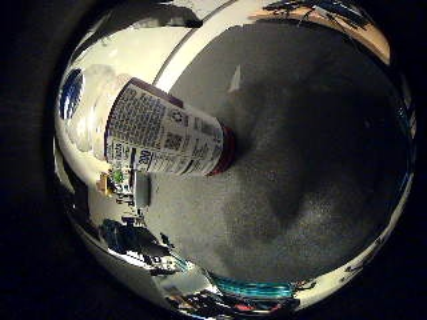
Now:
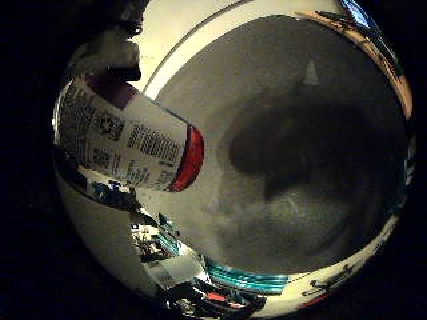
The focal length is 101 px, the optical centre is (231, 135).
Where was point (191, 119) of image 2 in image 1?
hidden
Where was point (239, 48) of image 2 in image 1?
[197, 73]
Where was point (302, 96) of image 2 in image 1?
[228, 103]
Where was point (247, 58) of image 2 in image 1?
[199, 82]
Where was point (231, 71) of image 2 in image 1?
[189, 98]
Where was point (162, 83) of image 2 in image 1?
hidden
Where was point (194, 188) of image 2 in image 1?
[173, 203]
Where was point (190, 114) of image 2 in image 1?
hidden
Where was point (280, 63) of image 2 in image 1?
[218, 78]
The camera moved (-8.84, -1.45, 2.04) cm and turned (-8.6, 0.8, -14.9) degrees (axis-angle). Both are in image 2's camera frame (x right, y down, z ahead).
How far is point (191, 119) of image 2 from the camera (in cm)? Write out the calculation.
Same point in image 1: hidden, so can't triangulate
Depth ≈ 24.0 cm
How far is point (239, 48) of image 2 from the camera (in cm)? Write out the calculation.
Same point in image 1: (197, 73)
Lens distortion: too large to triangulate
Depth ≈ 26.4 cm
